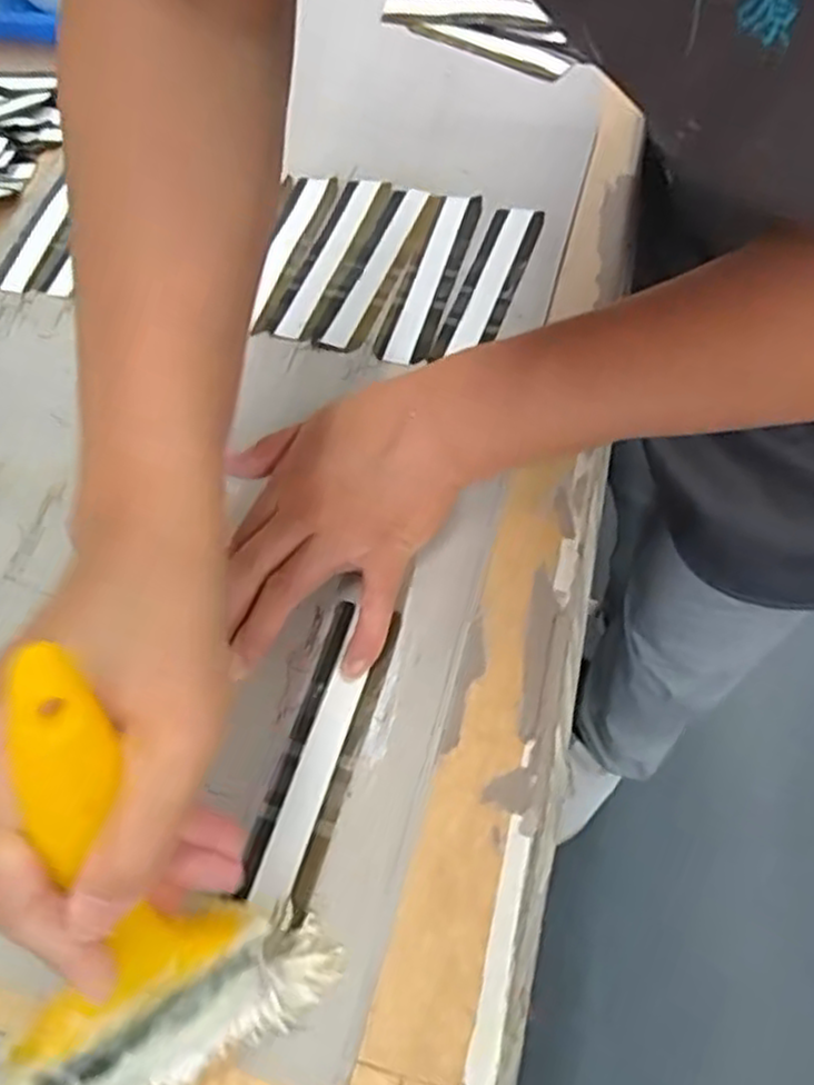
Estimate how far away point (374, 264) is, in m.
0.493
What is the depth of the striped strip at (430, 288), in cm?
48.8
